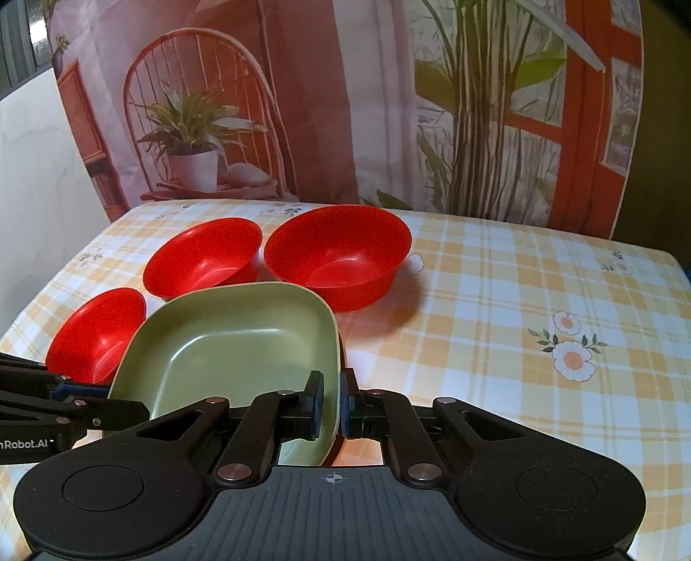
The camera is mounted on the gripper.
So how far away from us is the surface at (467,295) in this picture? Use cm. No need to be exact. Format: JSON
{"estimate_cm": 26}
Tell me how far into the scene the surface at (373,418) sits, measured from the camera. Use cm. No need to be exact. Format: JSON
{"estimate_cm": 9}
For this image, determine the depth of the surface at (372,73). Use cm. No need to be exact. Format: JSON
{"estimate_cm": 34}
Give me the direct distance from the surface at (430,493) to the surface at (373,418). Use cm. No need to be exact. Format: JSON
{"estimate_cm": 4}
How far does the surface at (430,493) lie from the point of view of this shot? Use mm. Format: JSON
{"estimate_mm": 50}
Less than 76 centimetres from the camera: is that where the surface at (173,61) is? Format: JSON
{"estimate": true}
